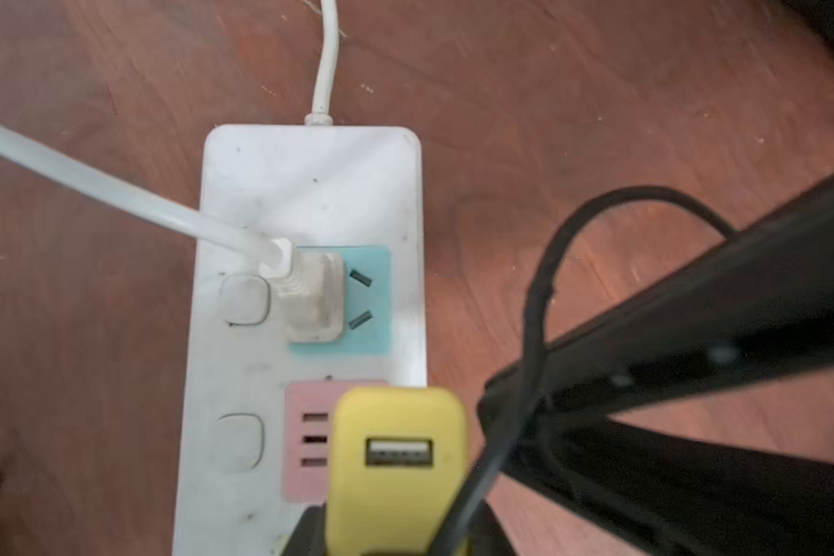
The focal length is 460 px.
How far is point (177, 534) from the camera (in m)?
0.133
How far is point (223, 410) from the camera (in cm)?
14.0
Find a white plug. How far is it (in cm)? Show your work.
Position in the image: (308, 283)
Endpoints: (301, 342), (302, 252)
Size in the image = √((302 - 301)² + (342 - 252)²) = 90 px
Real size ≈ 2.7 cm
Depth = focal length × real size / size in the image = 460 × 2.7 / 90 = 13.8 cm
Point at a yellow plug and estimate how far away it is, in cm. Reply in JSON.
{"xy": [398, 443], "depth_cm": 8.4}
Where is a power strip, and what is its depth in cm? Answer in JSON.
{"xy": [325, 187], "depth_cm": 15.7}
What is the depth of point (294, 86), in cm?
19.8
